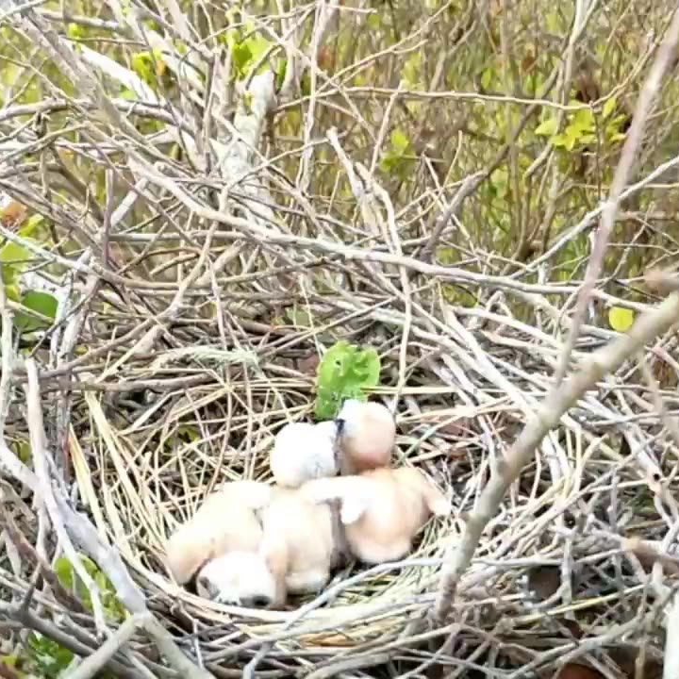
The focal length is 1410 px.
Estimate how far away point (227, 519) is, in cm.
61.1
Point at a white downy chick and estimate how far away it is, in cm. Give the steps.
Position in the image: (381, 509)
Opposite edges: (300, 490), (450, 512)
Apparent size = sqrt((450 - 300)^2 + (512 - 490)^2) = 152 px
Physical size ≈ 6.6 cm
Depth = focal length * physical size / apparent size = 1410 * 6.6 / 152 = 61.2 cm
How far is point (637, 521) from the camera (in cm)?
57.9
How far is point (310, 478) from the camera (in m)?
0.643
